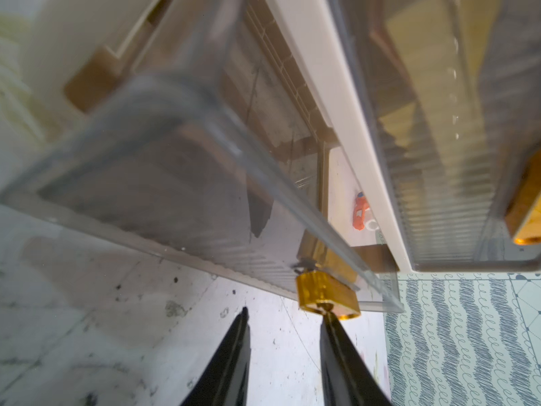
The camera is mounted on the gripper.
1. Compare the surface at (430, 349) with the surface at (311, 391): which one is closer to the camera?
Of the surface at (430, 349) and the surface at (311, 391), the lower depth value goes to the surface at (311, 391).
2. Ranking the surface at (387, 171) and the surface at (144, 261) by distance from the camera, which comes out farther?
When the surface at (387, 171) and the surface at (144, 261) are compared by camera distance, the farther is the surface at (144, 261).
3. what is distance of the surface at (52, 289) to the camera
The photo places the surface at (52, 289) at a depth of 0.073 meters.
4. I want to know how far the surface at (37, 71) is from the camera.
In this image, the depth of the surface at (37, 71) is roughly 0.075 meters.
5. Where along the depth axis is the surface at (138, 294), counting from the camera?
The camera is separated from the surface at (138, 294) by 0.092 meters.
